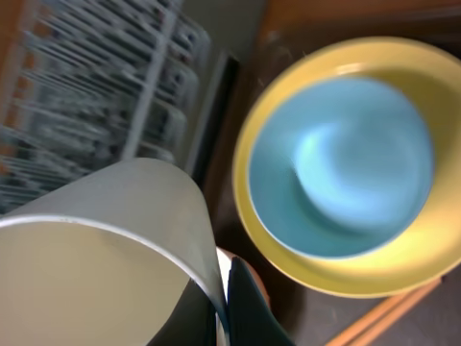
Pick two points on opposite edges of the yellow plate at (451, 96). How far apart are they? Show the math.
True size ≈ 17.9 cm
Edges: (315, 52), (429, 280)
Apparent size = √((429 - 315)² + (280 - 52)²) = 255 px
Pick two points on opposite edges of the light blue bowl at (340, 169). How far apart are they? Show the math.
True size ≈ 12.1 cm
Edges: (251, 196), (431, 140)
Apparent size = √((431 - 251)² + (196 - 140)²) = 189 px
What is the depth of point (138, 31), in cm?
44.6
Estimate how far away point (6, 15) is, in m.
0.717
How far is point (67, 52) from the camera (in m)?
0.547
